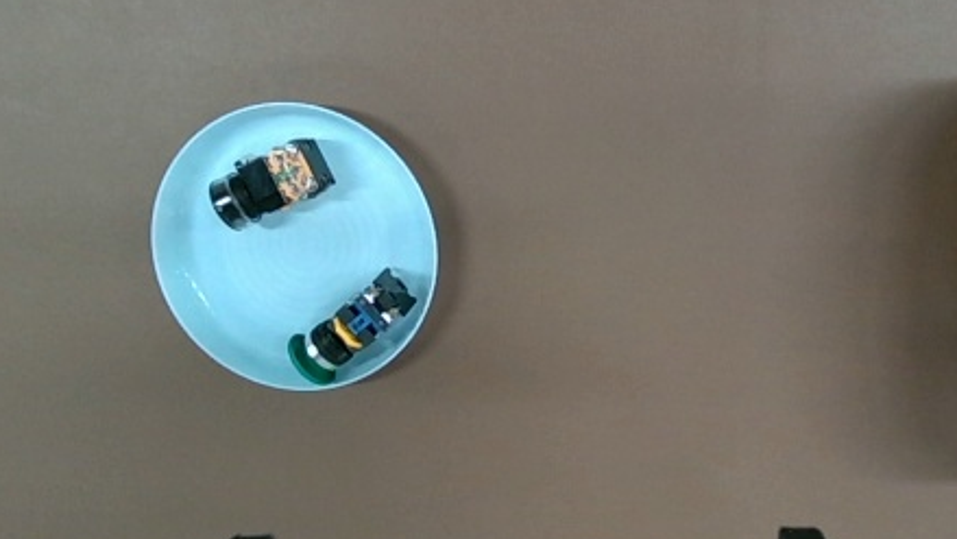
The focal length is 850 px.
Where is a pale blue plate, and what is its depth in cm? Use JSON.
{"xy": [243, 289], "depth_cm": 55.4}
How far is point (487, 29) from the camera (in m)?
0.517
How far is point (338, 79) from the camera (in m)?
0.529
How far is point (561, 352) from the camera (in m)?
0.549
